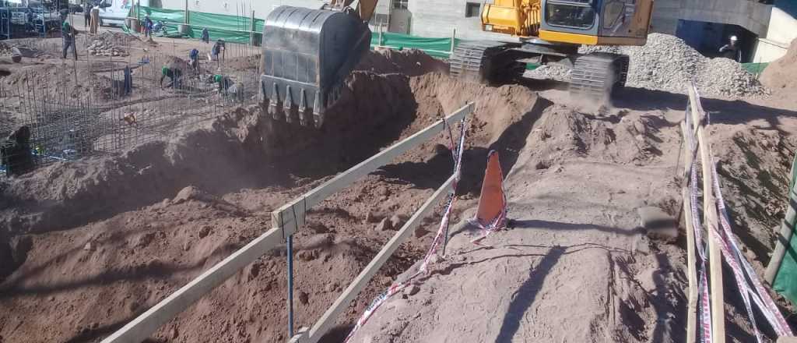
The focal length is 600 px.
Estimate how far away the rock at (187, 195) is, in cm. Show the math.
Edges: (170, 201), (200, 193)
True size ≈ 40.2 cm
Apparent size = √((200 − 170)² + (201 − 193)²) = 31 px
Distance from the camera = focal length × true size / apparent size = 600 × 40.2 / 31 = 778.1 cm
